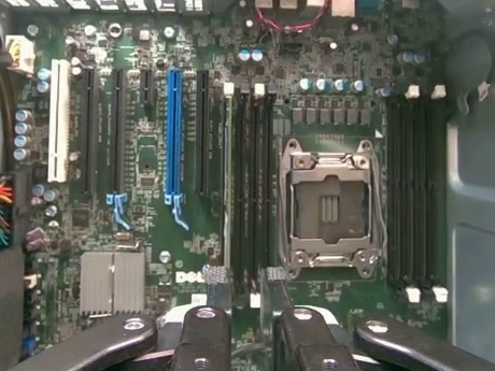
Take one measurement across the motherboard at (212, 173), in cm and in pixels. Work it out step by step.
Real size ≈ 27.5 cm
Edges: (34, 182), (405, 164)
Size in pixels = √((405 − 34)² + (182 − 164)²) = 371 px
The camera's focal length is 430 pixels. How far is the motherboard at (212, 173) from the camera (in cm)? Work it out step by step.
Distance = focal length × real size / size in pixels = 430 × 27.5 / 371 = 31.9 cm
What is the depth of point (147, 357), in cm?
9.0
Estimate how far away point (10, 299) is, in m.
0.259
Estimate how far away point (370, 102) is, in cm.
32.3
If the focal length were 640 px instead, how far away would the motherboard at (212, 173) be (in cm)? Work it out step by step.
Distance = focal length × real size / size in pixels = 640 × 27.5 / 371 = 47.4 cm
